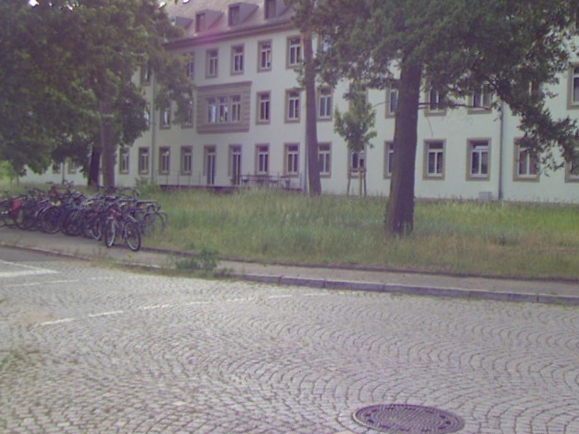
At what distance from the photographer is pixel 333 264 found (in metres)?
15.7

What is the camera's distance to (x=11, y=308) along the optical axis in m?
10.6

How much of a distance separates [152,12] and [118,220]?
4728 cm

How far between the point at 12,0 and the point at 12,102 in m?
3.14

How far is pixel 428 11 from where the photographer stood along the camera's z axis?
14700 millimetres

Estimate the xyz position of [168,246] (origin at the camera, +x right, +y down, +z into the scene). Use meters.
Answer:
(-2.57, 0.60, 18.48)

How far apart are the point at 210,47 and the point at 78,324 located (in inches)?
2235

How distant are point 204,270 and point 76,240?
694 centimetres

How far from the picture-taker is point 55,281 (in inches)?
509

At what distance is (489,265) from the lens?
15241 mm

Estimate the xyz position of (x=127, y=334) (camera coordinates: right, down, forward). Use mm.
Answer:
(-1636, 1141, 8856)

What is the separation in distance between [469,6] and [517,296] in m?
5.02

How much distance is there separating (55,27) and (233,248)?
10.8 metres

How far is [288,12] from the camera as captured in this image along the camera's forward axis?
20183 millimetres

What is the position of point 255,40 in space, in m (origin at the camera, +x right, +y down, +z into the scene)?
(-2.45, -11.90, 60.88)

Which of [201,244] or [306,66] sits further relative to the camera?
[306,66]

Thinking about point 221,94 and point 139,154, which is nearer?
point 221,94

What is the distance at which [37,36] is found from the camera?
29.7 m

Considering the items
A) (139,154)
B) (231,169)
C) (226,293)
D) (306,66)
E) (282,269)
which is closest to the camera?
(226,293)

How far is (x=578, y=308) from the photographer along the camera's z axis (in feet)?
38.4

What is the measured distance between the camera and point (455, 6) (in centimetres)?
1457

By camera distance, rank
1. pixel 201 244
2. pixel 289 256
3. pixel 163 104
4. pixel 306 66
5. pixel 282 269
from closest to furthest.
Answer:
1. pixel 282 269
2. pixel 289 256
3. pixel 201 244
4. pixel 306 66
5. pixel 163 104
